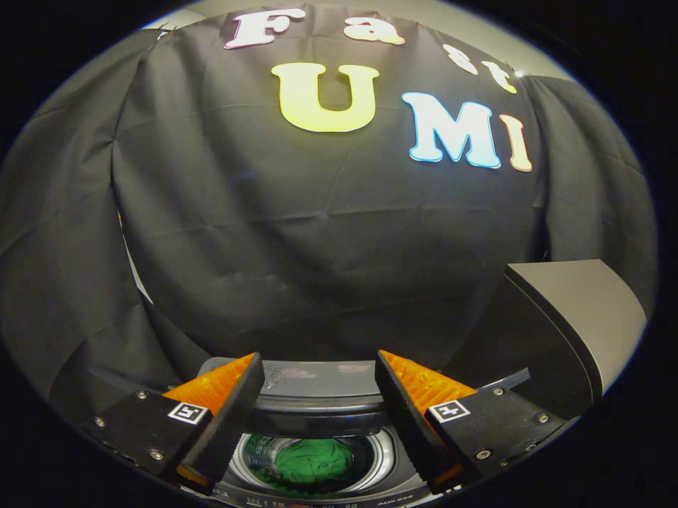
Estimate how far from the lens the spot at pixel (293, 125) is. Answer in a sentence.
Its depth is about 21 inches.
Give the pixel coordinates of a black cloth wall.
(318, 232)
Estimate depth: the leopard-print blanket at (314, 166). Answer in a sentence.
This photo doesn't show any leopard-print blanket.
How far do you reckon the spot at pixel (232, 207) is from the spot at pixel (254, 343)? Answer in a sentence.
I'd say 21 inches.
